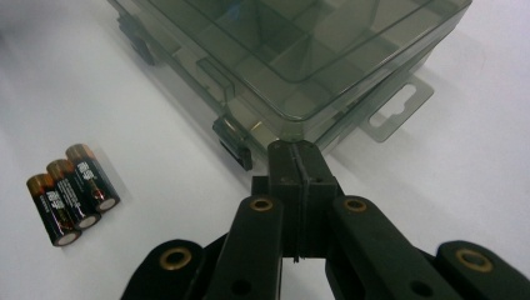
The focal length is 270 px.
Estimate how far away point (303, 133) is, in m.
0.113
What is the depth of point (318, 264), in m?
0.144
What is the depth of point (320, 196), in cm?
7.7
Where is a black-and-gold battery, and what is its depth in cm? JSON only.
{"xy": [63, 234], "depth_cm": 15.5}
